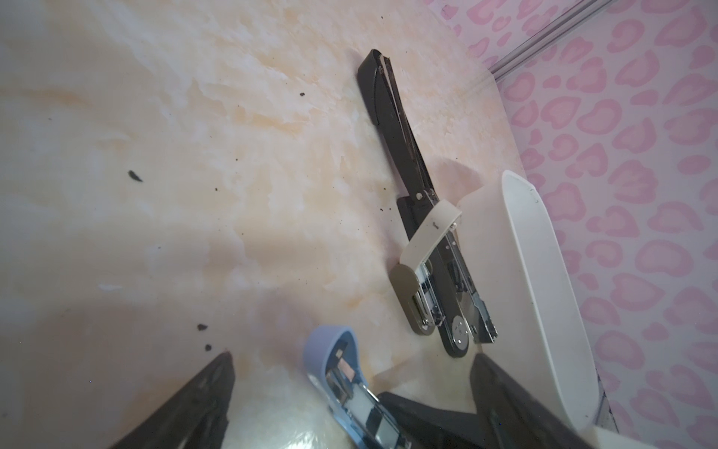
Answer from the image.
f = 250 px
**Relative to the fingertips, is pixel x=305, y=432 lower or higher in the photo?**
In the photo, pixel x=305, y=432 appears lower than the fingertips.

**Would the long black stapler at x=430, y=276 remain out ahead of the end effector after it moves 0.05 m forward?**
yep

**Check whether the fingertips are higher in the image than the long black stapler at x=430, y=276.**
Nope.

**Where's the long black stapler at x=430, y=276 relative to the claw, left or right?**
Going by the photo, right.

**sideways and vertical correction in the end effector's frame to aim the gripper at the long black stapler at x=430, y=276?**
Go 0.071 m to the right and 0.047 m down.

